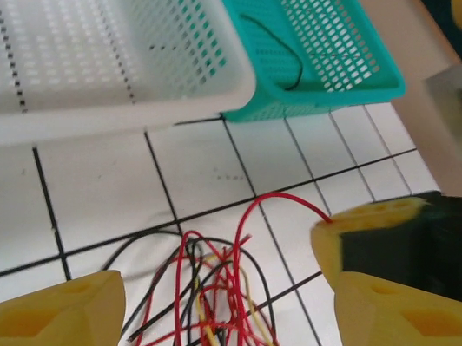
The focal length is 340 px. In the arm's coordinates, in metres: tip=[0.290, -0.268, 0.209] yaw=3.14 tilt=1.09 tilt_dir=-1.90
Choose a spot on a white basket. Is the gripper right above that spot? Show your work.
White basket: pixel (70, 44)
Where the gripper would land: (81, 334)
Offset right in the picture ≈ -0.064 m
Offset up in the picture ≈ 0.253 m
Picture right, in the arm's axes = (cos(yaw), sin(yaw)) = (cos(3.14), sin(3.14)) = (-1.000, 0.002)
Picture up, in the arm's axes = (-sin(yaw), cos(yaw)) = (-0.002, -1.000)
Move = offset right × picture right + offset up × picture up = -0.064 × (-1.000, 0.002) + 0.253 × (-0.002, -1.000) = (0.063, -0.253) m
Target = tip + move = (0.290, -0.268) + (0.063, -0.253) = (0.353, -0.521) m
Distance to move = √(0.063² + (-0.253)²) = 0.261 m
Lined up (within 0.02 m)? 0.261 ≥ 0.02, so no
